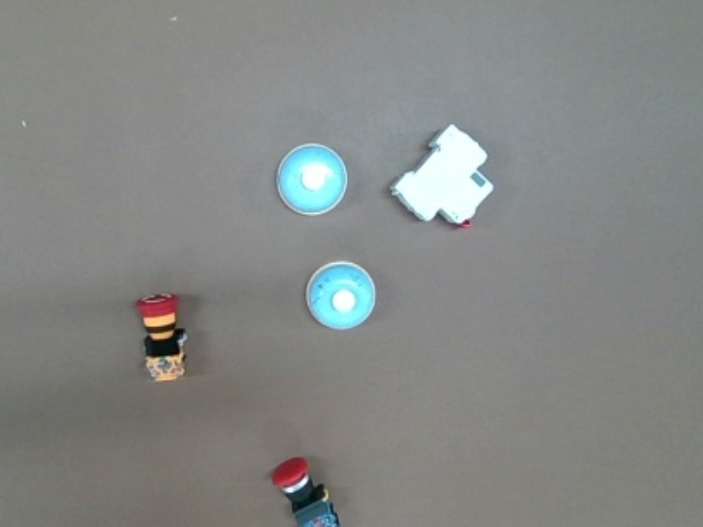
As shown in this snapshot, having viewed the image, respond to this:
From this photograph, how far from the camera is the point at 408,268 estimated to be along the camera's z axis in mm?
642

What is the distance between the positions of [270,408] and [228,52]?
13.20 inches

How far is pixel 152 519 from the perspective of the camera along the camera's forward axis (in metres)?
0.64

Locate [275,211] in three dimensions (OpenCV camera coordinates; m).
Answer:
(-0.072, -0.048, 0.625)

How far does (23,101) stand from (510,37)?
446 millimetres

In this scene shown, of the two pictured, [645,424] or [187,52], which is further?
[645,424]

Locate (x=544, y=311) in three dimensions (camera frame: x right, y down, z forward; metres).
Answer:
(0.183, 0.047, 0.657)

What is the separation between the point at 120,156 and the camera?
0.61 m

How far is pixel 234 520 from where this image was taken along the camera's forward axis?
650 millimetres

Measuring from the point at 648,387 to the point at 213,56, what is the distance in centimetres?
52.0

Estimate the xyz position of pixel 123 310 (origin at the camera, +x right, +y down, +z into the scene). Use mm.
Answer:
(-218, 44, 620)

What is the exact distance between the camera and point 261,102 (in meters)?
0.61

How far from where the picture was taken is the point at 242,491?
0.65 metres

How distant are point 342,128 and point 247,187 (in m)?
0.10

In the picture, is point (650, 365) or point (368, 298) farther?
point (650, 365)

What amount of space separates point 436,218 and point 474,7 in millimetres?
189

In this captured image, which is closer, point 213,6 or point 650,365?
point 213,6

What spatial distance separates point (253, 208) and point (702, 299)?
43.5 centimetres

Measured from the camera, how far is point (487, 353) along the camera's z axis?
0.66 m

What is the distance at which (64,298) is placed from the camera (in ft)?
2.01

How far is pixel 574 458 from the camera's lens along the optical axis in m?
0.67
